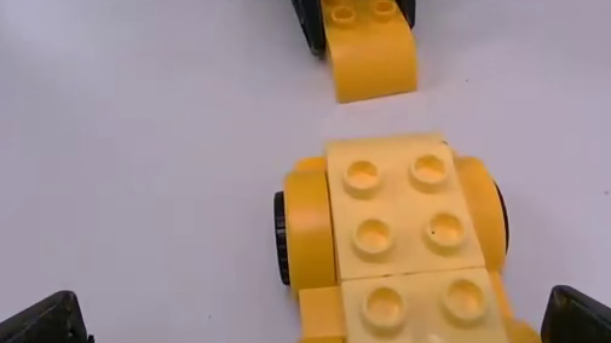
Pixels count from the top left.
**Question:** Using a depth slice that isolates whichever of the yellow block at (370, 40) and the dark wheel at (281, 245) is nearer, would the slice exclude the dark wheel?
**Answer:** No

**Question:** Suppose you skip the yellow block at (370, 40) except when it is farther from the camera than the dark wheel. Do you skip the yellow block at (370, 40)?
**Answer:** No

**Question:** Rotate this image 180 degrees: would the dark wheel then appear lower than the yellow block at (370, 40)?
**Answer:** No

